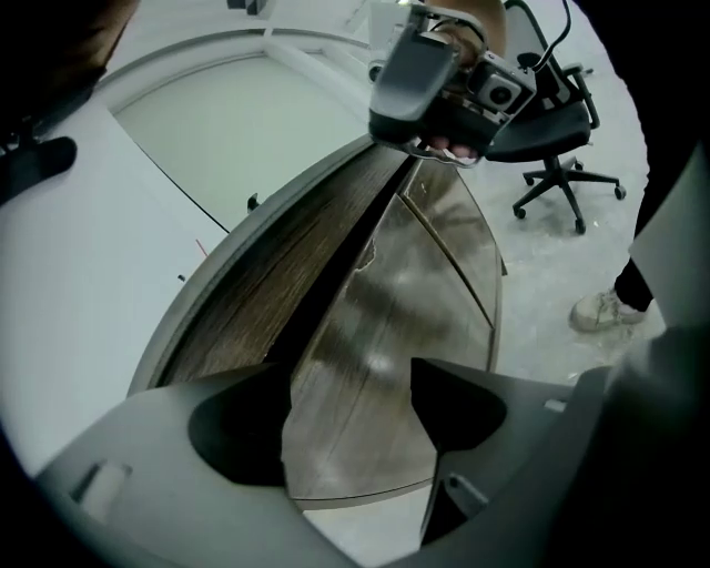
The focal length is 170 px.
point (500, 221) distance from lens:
34.1 in
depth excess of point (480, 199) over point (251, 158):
17.6 in
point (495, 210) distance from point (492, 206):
2.6 in
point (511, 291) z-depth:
24.4 in
